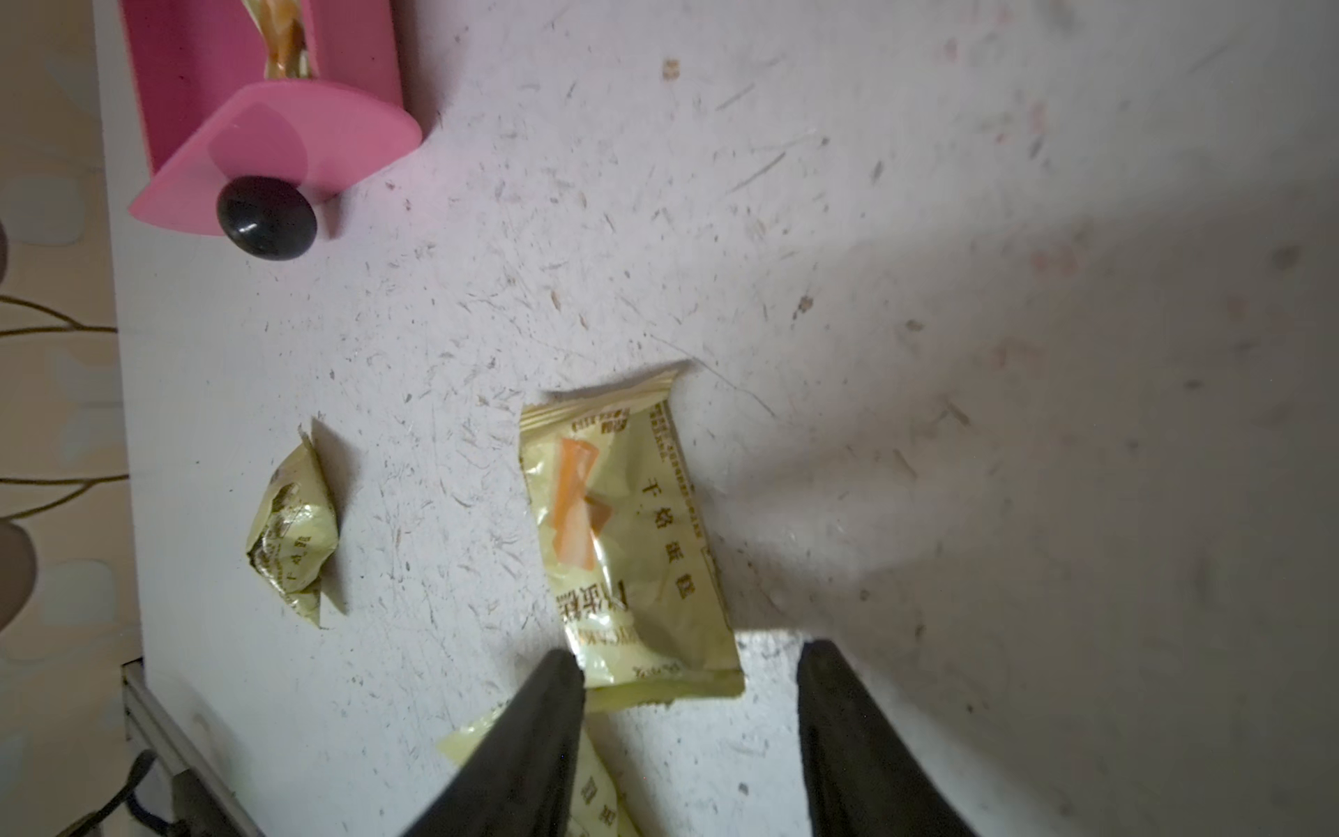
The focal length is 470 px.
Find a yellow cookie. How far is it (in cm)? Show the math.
Position in the image: (622, 535)
Edges: (542, 561), (704, 530)
Size in pixels = √((704 − 542)² + (561 − 530)²) = 165 px
True size ≈ 4.3 cm
Distance from the camera = focal length × true size / size in pixels = 470 × 4.3 / 165 = 12.2 cm
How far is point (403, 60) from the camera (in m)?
0.174
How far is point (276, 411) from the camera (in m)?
0.246
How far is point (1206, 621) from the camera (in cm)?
7.6
